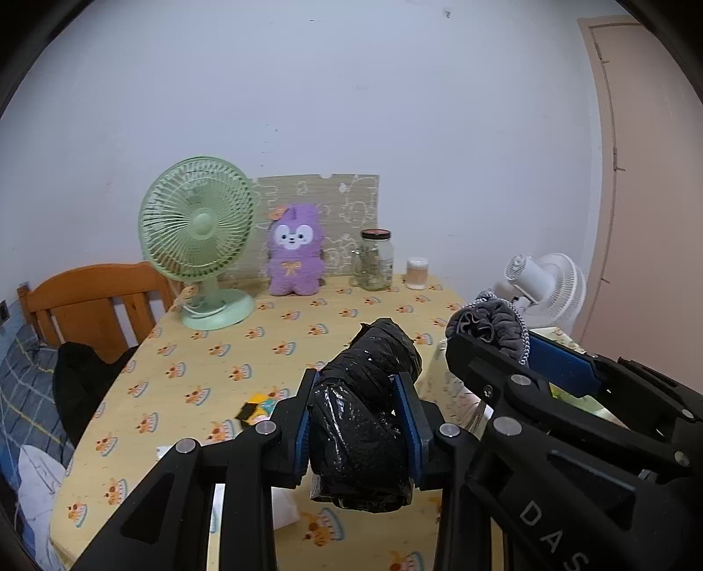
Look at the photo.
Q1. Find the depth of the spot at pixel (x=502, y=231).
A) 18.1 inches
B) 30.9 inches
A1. B) 30.9 inches

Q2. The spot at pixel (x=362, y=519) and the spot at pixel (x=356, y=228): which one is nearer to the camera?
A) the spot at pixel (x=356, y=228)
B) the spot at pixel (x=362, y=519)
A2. B) the spot at pixel (x=362, y=519)

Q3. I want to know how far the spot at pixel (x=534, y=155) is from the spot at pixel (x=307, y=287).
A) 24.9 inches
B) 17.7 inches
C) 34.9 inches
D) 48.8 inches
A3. C) 34.9 inches

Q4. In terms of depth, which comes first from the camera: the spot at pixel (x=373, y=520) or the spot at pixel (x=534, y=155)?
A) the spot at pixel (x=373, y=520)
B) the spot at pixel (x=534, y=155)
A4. A) the spot at pixel (x=373, y=520)

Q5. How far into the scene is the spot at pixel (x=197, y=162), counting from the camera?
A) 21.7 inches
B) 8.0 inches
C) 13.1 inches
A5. C) 13.1 inches

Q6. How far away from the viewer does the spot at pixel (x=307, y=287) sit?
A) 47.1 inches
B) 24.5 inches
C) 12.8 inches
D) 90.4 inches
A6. B) 24.5 inches

